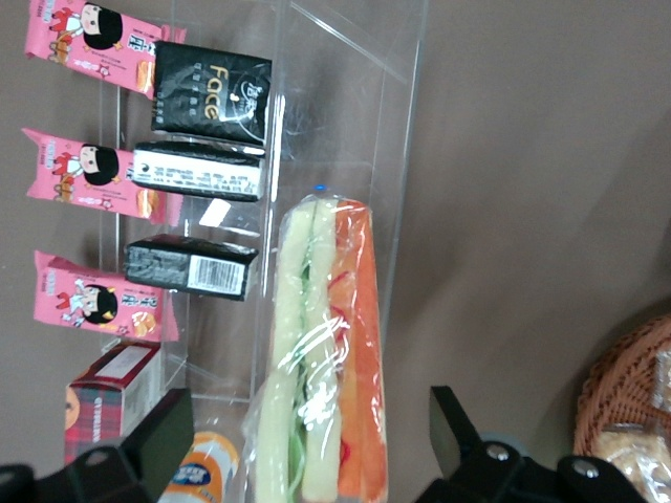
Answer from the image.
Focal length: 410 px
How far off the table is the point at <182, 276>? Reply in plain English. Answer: The point at <182, 276> is 14.3 cm above the table.
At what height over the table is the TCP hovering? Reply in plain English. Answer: The tool tip's height over the table is 23.3 cm.
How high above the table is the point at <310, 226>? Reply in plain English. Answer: The point at <310, 226> is 17.3 cm above the table.
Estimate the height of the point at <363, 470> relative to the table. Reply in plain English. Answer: Measured up from the table, the point at <363, 470> is at 24.3 cm.
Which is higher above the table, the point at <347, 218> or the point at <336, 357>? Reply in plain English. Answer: Of the point at <347, 218> and the point at <336, 357>, the point at <336, 357> is higher.
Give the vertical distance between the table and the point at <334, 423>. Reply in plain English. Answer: The point at <334, 423> is 23.7 cm above the table.
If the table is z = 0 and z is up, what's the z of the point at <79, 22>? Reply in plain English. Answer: Measured up from the table, the point at <79, 22> is at 6.7 cm.
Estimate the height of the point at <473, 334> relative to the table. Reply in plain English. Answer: Measured up from the table, the point at <473, 334> is at 0.0 cm.
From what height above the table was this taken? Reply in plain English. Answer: The camera is 37.6 cm above the table.
